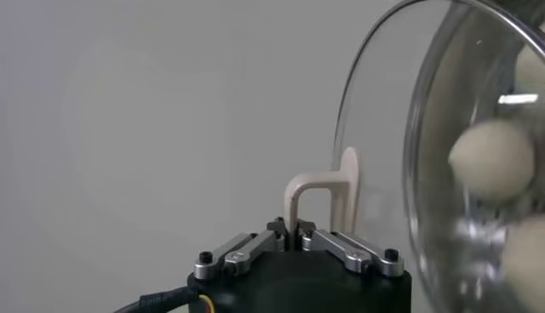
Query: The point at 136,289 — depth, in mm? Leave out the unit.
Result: 614
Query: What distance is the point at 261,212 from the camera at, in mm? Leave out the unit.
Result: 545
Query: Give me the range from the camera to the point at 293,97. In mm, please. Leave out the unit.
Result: 506
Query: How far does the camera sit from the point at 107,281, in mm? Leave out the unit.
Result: 619
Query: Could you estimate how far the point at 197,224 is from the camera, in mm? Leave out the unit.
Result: 569
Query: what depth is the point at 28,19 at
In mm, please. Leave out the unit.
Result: 564
